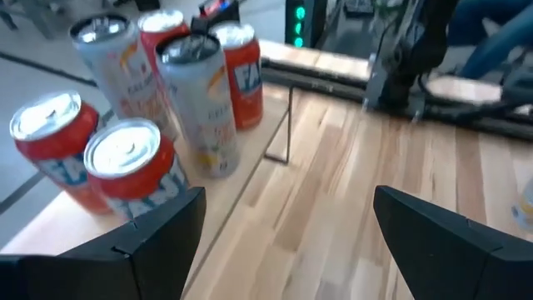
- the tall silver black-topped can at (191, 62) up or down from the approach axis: up
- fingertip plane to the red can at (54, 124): 11.1 centimeters
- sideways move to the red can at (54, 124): 18.1 centimeters left
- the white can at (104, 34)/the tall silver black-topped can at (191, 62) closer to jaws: the tall silver black-topped can
